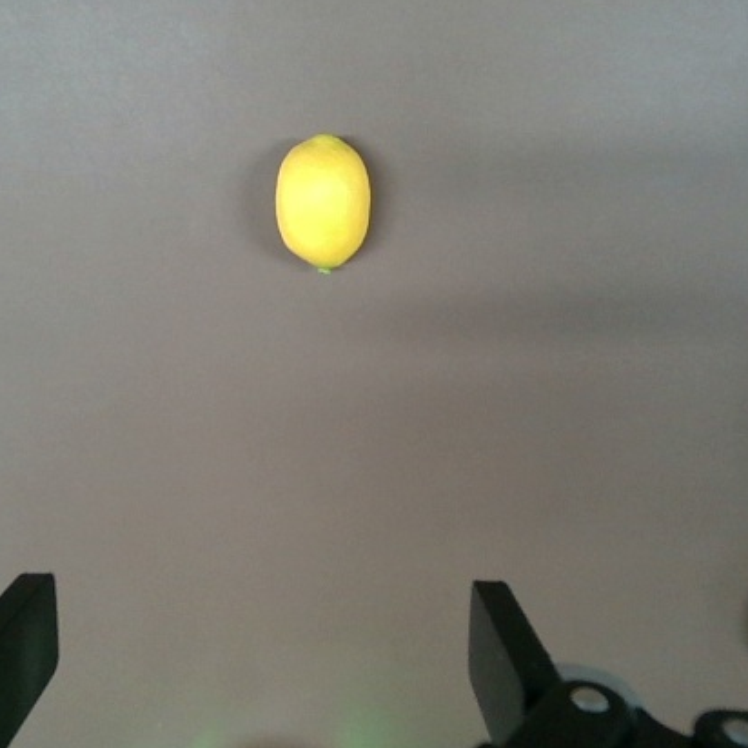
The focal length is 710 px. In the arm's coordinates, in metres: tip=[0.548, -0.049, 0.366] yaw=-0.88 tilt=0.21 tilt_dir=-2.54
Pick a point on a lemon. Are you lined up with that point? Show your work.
Lemon: pixel (322, 195)
Spot straight below the gripper: (303, 286)
Offset right in the picture: about 0.015 m
Offset up in the picture: about 0.071 m
Picture right, in the arm's axes = (cos(yaw), sin(yaw)) = (cos(-0.88), sin(-0.88)) = (0.637, -0.771)
Picture up, in the arm's axes = (-sin(yaw), cos(yaw)) = (0.771, 0.637)
Move = offset right * picture right + offset up * picture up = 0.015 * (0.637, -0.771) + 0.071 * (0.771, 0.637) = (0.064, 0.034) m
New position = tip + move = (0.548, -0.049) + (0.064, 0.034) = (0.612, -0.015) m
Length of the move = sqrt(0.064^2 + 0.034^2) = 0.072 m
Lined up (within 0.02 m)? 0.072 >= 0.02, so no
